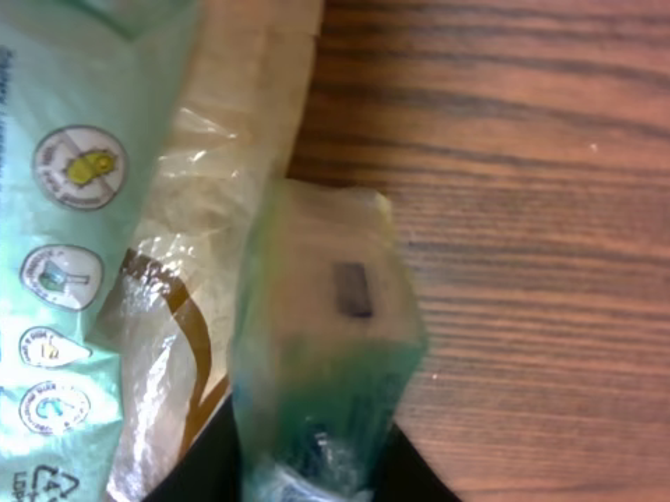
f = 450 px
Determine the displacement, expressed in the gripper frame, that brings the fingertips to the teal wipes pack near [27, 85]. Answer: 39 millimetres to the left, 66 millimetres up and 8 millimetres back.
